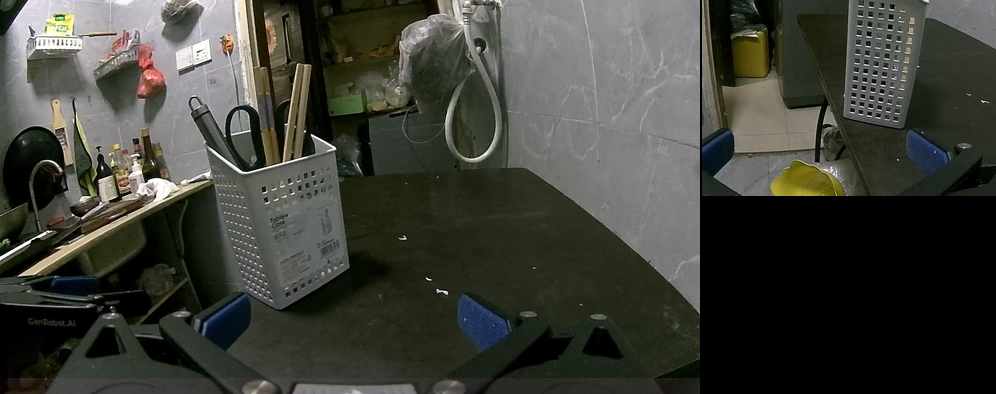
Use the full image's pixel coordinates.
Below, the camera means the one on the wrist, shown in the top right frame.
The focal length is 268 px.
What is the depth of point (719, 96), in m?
1.224
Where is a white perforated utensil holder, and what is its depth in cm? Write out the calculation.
Location: (884, 48)
Opposite edges: (847, 41), (921, 44)
Size in pixels = sqrt((921 - 847)**2 + (44 - 41)**2) = 74 px
Actual size ~ 7.6 cm
Distance = focal length * actual size / size in pixels = 268 * 7.6 / 74 = 27.5 cm
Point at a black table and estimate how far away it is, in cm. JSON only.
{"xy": [978, 76], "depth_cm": 42.6}
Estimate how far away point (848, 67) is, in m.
0.287
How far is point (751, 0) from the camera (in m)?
1.936
